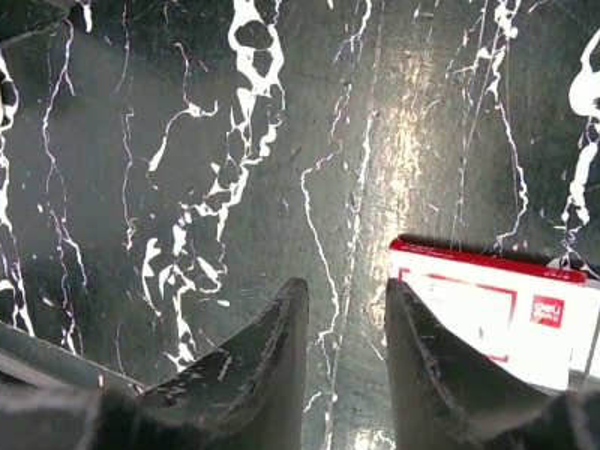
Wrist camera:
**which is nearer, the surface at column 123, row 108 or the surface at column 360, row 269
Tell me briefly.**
The surface at column 360, row 269 is nearer.

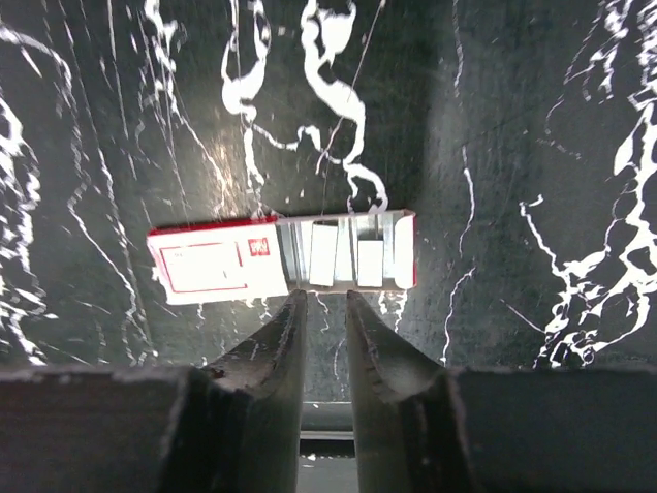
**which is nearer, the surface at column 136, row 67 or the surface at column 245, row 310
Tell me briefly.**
The surface at column 136, row 67 is nearer.

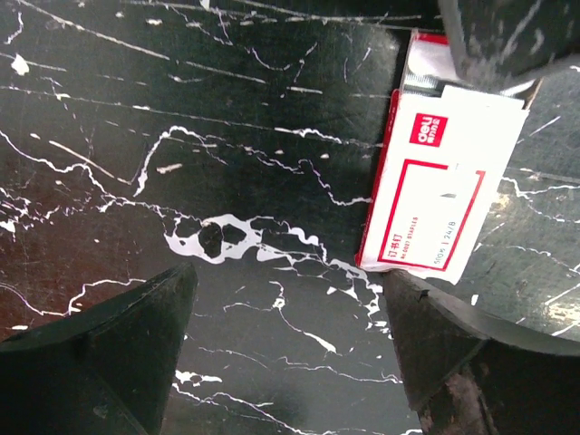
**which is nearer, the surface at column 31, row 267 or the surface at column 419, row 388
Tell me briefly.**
The surface at column 419, row 388 is nearer.

